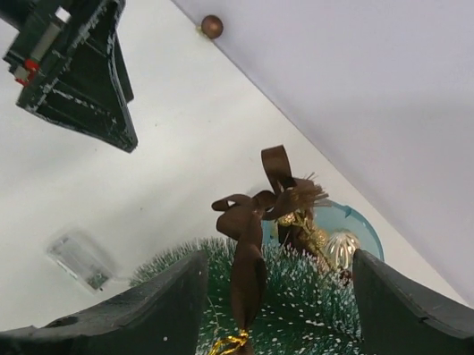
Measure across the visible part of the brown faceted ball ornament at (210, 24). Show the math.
Physical span: about 4.7 cm
Endpoints: (204, 18), (220, 34)
Span in pixels = sqrt((220 - 204)^2 + (34 - 18)^2) = 23 px
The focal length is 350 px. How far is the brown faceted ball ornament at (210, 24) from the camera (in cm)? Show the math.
Depth = focal length * physical span / span in pixels = 350 * 4.7 / 23 = 71.5 cm
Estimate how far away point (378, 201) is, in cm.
83.5
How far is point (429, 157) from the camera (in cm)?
71.4
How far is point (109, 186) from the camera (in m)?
0.505
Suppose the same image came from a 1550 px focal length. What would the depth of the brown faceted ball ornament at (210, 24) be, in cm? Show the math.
Depth = focal length * physical span / span in pixels = 1550 * 4.7 / 23 = 316.7 cm
